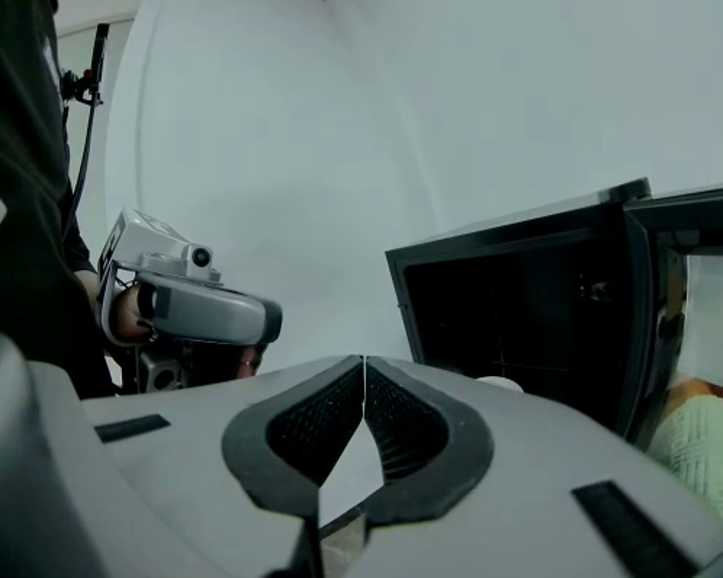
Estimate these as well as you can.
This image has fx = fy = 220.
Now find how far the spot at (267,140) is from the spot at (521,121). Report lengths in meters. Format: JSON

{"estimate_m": 0.833}

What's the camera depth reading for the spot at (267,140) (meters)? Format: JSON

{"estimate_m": 0.581}

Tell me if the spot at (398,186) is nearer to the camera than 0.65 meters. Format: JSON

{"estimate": false}

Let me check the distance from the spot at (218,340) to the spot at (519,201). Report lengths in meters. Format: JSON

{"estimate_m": 0.820}

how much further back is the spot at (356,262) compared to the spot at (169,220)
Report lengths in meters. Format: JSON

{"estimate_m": 0.309}

